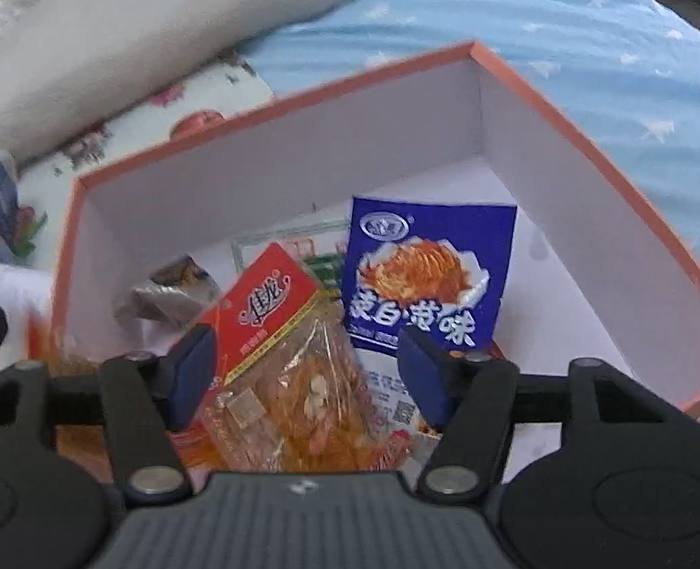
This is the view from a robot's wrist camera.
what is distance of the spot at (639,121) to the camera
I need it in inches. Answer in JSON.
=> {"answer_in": 16.7}
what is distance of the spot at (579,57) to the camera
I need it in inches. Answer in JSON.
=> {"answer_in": 19.6}
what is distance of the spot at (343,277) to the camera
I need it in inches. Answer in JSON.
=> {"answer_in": 12.9}
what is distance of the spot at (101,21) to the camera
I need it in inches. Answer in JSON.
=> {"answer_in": 23.6}
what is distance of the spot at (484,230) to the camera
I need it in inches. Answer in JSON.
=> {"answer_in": 11.9}
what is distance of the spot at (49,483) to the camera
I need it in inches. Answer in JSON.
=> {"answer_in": 2.0}
